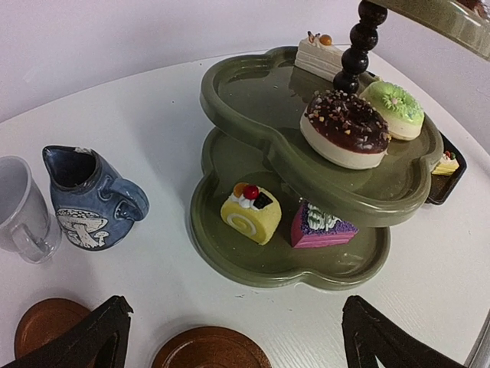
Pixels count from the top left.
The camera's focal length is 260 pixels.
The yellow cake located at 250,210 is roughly 5.6 cm across.
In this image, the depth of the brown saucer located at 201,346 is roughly 20.0 cm.
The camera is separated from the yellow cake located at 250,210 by 24.5 cm.
